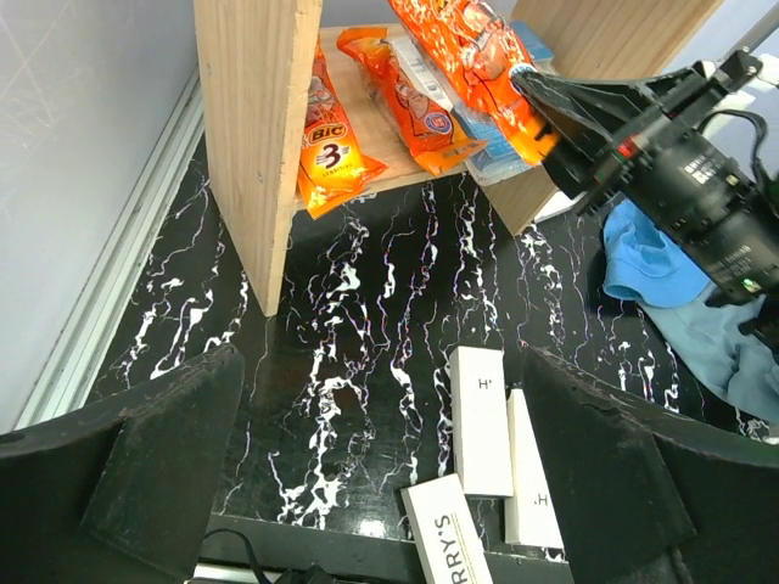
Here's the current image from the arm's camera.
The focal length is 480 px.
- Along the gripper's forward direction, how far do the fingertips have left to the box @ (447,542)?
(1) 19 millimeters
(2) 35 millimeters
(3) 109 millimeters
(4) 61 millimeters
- (2)
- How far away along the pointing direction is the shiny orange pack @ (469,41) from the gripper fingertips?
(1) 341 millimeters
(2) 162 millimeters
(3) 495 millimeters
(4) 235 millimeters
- (4)
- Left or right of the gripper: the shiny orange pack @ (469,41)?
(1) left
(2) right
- (2)
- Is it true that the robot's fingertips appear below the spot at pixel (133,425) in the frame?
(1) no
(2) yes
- (1)
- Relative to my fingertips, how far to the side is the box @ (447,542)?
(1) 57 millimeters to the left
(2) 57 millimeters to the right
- (2)
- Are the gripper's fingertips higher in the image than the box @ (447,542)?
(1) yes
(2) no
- (1)
